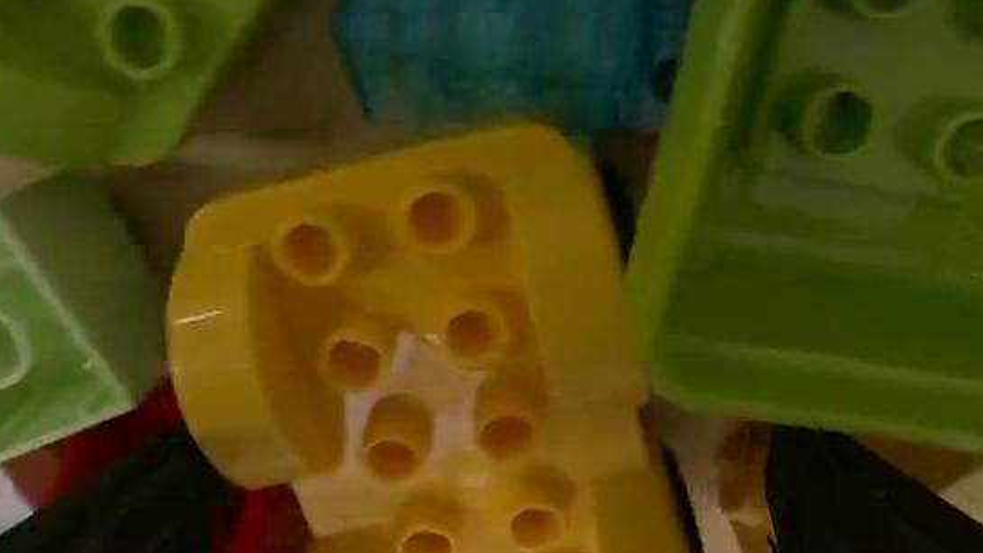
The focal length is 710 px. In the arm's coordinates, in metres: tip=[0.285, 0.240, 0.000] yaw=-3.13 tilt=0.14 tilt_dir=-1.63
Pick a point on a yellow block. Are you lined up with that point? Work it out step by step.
Yellow block: at (434, 349)
Spot straight below the gripper: (496, 450)
Gap right in the picture ≈ -0.007 m
Gap up in the picture ≈ 0.020 m
Picture right, in the arm's axes = (cos(yaw), sin(yaw)) = (cos(-3.13), sin(-3.13)) = (-1.000, -0.012)
Picture up, in the arm's axes = (-sin(yaw), cos(yaw)) = (0.012, -1.000)
Move = gap right * picture right + gap up * picture up = -0.007 * (-1.000, -0.012) + 0.020 * (0.012, -1.000) = (0.007, -0.020) m
Goal = tip + move = (0.285, 0.240) + (0.007, -0.020) = (0.292, 0.220) m
Length of the move = sqrt(0.007^2 + (-0.020)^2) = 0.021 m
Lined up (within 0.02 m)? 0.021 >= 0.02, so no
